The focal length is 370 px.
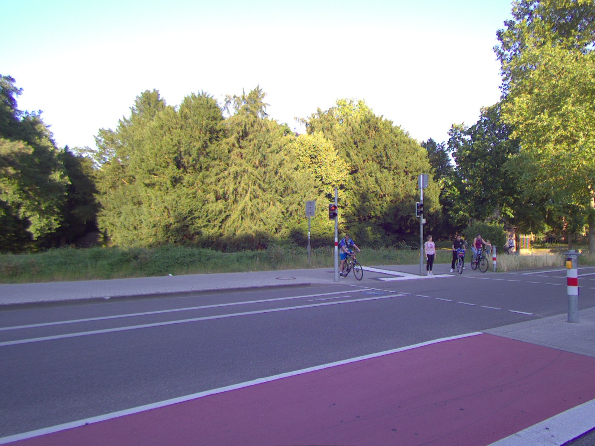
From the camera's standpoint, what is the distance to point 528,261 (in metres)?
18.7

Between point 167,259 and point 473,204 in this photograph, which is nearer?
point 167,259

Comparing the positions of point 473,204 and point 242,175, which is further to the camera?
point 473,204

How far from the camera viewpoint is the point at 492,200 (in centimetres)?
4533

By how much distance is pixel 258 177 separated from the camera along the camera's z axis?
3651cm

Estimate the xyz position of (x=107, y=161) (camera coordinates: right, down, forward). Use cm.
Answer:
(-2322, -727, 4649)

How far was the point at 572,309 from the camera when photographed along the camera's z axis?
728 centimetres

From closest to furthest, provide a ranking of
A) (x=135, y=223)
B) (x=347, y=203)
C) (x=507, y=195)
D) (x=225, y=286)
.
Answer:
1. (x=225, y=286)
2. (x=135, y=223)
3. (x=347, y=203)
4. (x=507, y=195)

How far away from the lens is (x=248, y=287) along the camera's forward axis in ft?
38.8

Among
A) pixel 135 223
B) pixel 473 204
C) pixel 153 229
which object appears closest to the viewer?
pixel 153 229

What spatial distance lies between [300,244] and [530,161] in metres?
19.0

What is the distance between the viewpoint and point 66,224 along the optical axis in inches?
2276

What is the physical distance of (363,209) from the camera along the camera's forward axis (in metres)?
37.9

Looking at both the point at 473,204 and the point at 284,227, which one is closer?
the point at 284,227

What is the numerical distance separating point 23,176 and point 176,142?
541 inches

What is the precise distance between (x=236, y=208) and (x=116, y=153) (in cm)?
1682

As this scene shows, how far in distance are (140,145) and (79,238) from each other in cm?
3503

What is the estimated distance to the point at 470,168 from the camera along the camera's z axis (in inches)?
1753

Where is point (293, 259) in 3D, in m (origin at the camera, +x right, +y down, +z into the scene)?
(-0.16, 1.79, 18.66)

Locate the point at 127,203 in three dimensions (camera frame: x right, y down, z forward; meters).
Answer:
(-17.47, -1.90, 38.93)

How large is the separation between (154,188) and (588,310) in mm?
31297

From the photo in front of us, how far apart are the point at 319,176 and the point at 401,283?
32.5 metres

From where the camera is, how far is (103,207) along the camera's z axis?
40.4 metres
